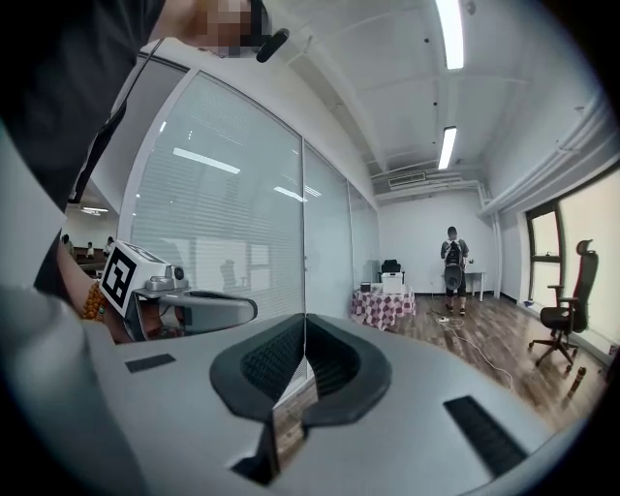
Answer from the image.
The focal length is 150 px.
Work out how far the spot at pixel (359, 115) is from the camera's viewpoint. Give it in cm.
191
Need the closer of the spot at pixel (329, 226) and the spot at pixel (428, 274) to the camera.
spot at pixel (329, 226)
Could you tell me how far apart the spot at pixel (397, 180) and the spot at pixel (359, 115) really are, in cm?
191
